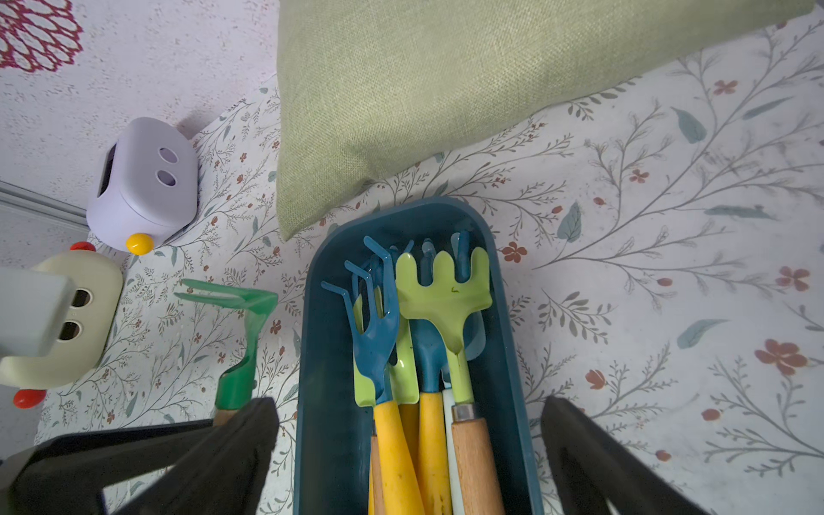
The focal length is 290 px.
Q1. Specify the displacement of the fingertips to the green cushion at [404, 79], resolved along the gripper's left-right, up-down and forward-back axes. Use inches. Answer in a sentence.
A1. Shift 0.2 in to the left, 3.9 in up and 7.1 in forward.

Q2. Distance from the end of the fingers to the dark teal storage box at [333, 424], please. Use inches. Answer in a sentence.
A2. It's 6.9 in.

